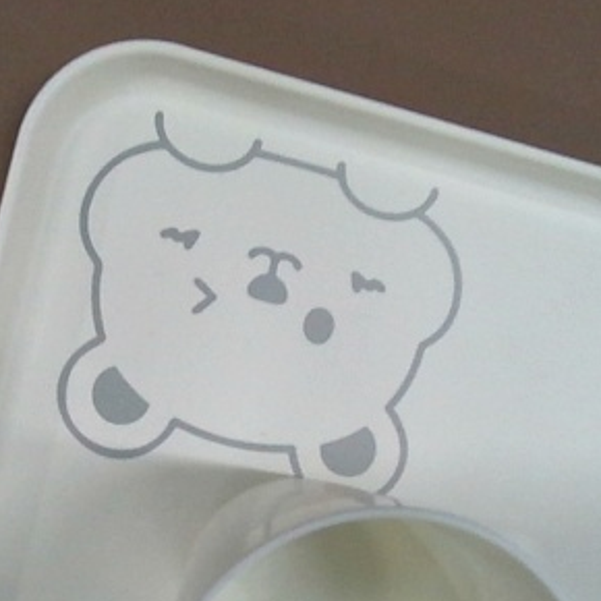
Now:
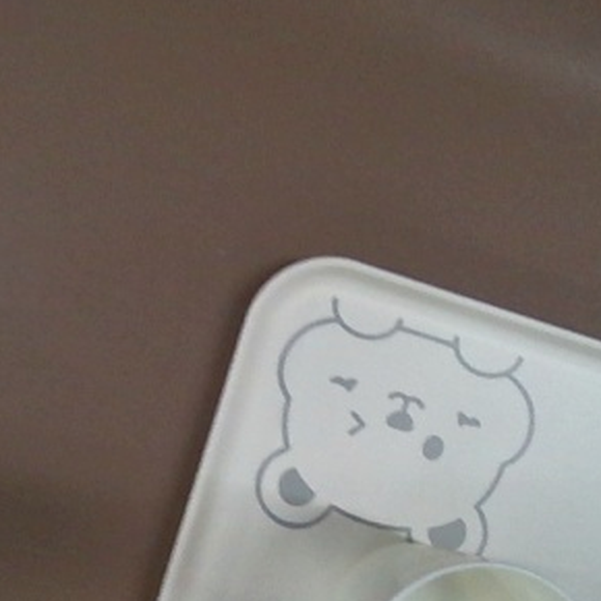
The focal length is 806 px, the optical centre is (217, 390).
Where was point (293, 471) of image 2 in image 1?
[113, 373]
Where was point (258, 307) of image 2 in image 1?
[34, 126]
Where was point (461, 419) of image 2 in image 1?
[356, 282]
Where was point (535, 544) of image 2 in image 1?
[477, 457]
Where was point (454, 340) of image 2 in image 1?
[339, 168]
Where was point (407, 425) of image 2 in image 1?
[278, 295]
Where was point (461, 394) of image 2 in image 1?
[353, 246]
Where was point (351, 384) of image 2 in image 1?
[191, 239]
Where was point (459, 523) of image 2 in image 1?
[364, 434]
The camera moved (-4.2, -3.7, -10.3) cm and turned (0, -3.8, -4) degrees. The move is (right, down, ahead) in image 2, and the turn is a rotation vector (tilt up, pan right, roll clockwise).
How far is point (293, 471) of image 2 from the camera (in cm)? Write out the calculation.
In image 1: (113, 373)
Lens distortion: small
Corrected for the turn = (113, 373) rotated by (0, 3.8, 4) degrees = (168, 368)
Shift in x = 168 - 293 = -125 px
Pixels from centre = 168 - 217 = -49 px
Depth = (focal length · move right - pixels from centre · move ahead) / shift = (806 · (-4.2) - (-49) · (-10.3)) / (-125) = (-3385.2 - 504.7) / (-125) = -3889.9 / (-125) = 31.1 cm
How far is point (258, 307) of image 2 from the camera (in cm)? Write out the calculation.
In image 1: (34, 126)
Lens distortion: small
Corrected for the turn = (34, 126) rotated by (0, 3.8, 4) degrees = (108, 119)
Shift in y = 119 - 307 = -188 px
Pixels from centre = 119 - 390 = -271 px
Depth = (focal length · move down - pixels from centre · move ahead) / shift = (806 · (-3.7) - (-271) · (-10.3)) / (-188) = (-2982.2 - 2791.3) / (-188) = -5773.5 / (-188) = 30.7 cm
